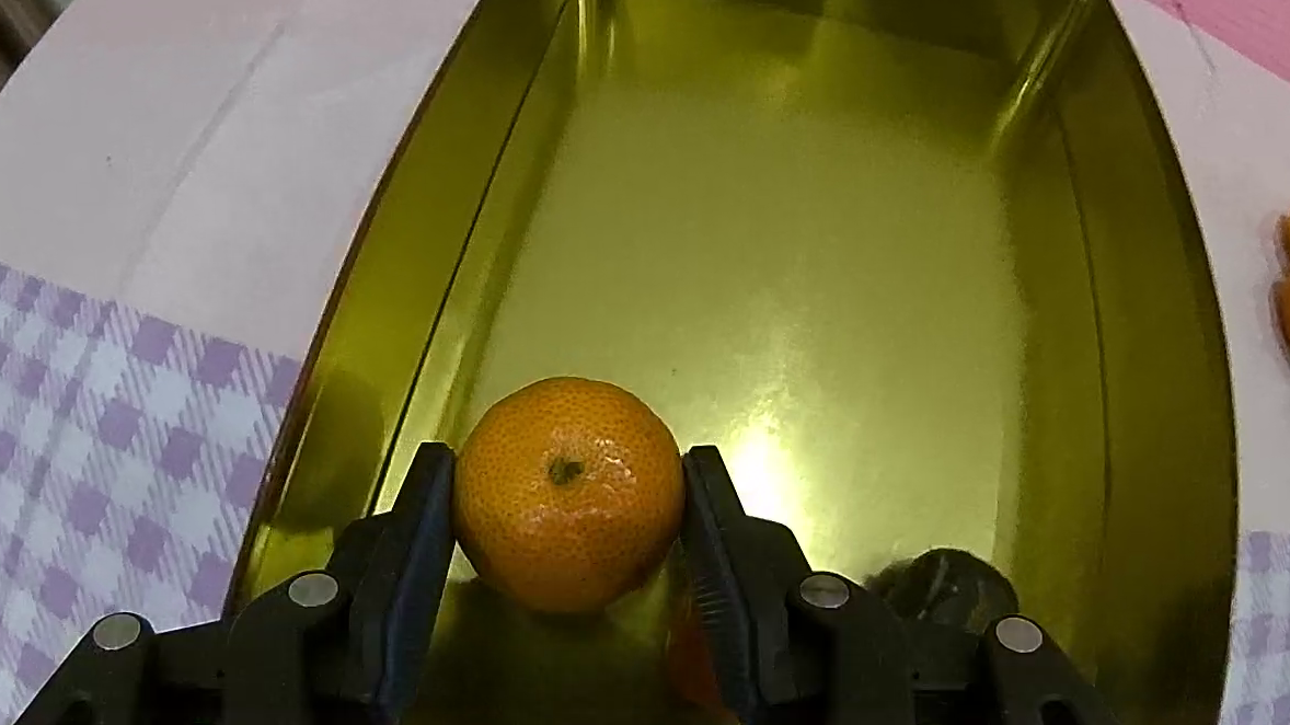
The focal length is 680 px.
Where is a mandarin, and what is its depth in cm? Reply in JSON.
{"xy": [567, 492], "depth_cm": 10.1}
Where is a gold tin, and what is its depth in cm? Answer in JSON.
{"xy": [781, 26], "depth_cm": 20.5}
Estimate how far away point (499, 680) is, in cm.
12.2
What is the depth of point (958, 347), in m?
0.148
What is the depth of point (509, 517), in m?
0.101
